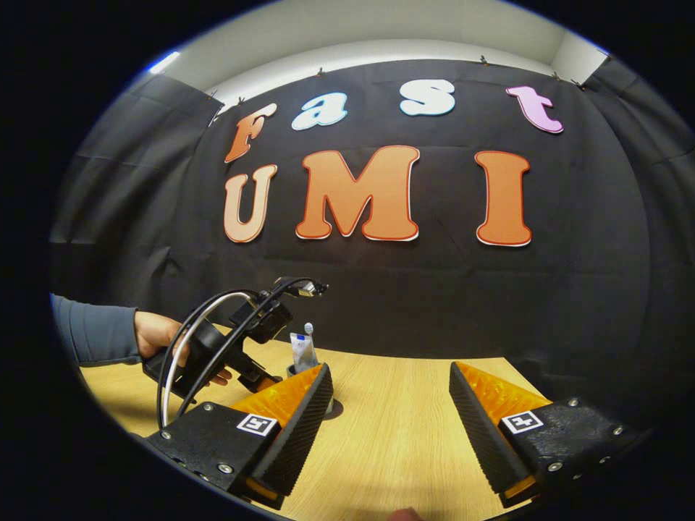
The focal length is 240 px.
i need the depth for pixel (501, 141)
Use inches.
17.3 inches.
Tell me how far into the scene pixel (540, 323) sits, measured from the camera. Use inches.
17.0 inches.
Which object, pixel (569, 358) or pixel (207, 260), has more distance to the camera?
Pixel (207, 260).
Where along the depth axis is pixel (362, 264), counting from the camera? Use inches.
24.2 inches.
Compare the depth of pixel (480, 181) and pixel (383, 314). Which is farther?
Pixel (383, 314).
